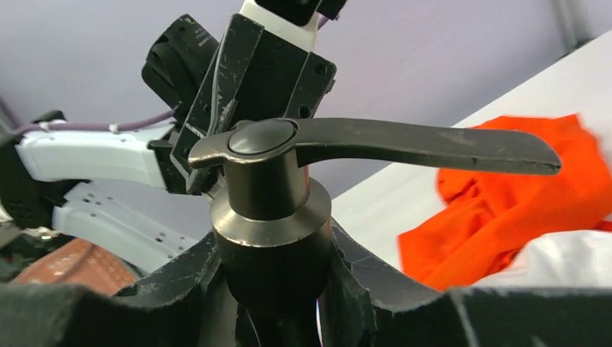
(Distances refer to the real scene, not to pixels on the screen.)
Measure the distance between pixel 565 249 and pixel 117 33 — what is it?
2.327 feet

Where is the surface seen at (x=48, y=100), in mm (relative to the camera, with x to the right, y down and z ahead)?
(-480, -136, 671)

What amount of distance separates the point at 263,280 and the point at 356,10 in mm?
708

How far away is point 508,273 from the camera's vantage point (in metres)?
0.355

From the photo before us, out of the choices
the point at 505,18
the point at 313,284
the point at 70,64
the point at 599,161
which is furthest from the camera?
the point at 505,18

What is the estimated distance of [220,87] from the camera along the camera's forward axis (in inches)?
8.29

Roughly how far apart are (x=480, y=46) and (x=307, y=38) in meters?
0.632

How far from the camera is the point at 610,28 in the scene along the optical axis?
723 mm

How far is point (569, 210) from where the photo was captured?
38.7 centimetres

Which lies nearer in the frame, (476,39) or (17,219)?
(17,219)

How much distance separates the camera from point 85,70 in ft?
2.168

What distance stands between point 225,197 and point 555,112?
66.6 centimetres

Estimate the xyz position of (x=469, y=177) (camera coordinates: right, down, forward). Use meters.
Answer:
(0.227, 0.005, 0.543)

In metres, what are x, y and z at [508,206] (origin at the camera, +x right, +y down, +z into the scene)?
(0.232, 0.038, 0.450)

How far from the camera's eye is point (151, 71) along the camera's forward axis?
31.9 cm

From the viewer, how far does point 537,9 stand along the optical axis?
760 mm

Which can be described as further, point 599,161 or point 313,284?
point 599,161

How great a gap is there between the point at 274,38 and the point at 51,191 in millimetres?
348

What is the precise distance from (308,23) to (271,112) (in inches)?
2.67

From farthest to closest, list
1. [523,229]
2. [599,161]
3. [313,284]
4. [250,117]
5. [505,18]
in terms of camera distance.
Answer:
[505,18] → [599,161] → [523,229] → [250,117] → [313,284]

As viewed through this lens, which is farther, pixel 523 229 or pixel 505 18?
pixel 505 18

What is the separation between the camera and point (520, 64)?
79.8cm

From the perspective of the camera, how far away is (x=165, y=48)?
29.7 centimetres
